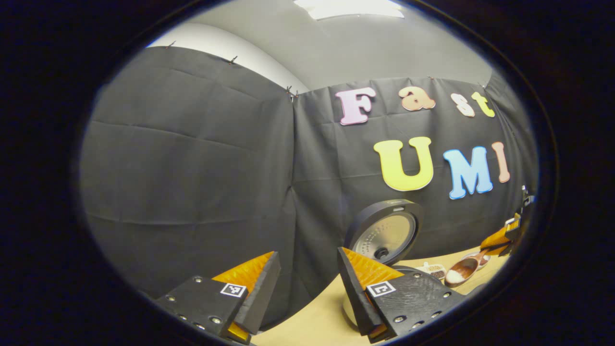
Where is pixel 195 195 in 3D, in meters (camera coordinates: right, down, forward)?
(-0.443, 0.098, 0.483)

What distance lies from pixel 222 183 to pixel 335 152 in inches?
26.42

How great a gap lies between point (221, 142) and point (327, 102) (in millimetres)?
818

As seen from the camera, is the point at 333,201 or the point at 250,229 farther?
the point at 333,201

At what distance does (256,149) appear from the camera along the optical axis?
31.41 inches

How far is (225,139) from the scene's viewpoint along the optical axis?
2.084ft

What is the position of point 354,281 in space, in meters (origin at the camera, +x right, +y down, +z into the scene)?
(0.035, 0.093, 0.085)

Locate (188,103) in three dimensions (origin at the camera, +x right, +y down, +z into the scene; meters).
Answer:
(-0.536, -0.357, 0.457)

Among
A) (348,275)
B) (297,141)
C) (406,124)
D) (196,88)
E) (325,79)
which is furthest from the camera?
(325,79)

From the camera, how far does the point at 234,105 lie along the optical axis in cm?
69.4

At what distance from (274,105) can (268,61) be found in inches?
63.17

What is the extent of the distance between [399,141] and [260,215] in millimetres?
922

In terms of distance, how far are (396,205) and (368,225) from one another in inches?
3.16

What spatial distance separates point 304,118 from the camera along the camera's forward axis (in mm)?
1075

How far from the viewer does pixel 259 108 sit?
85.2 centimetres

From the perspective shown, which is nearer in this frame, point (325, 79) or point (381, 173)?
point (381, 173)

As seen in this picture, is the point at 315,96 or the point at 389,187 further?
the point at 315,96

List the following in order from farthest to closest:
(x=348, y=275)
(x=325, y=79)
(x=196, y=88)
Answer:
(x=325, y=79)
(x=196, y=88)
(x=348, y=275)

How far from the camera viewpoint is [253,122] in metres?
0.797

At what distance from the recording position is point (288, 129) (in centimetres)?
105.7

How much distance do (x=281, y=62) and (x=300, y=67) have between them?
34.4 centimetres

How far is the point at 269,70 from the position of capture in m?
1.696

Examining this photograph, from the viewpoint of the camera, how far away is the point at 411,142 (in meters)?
0.742
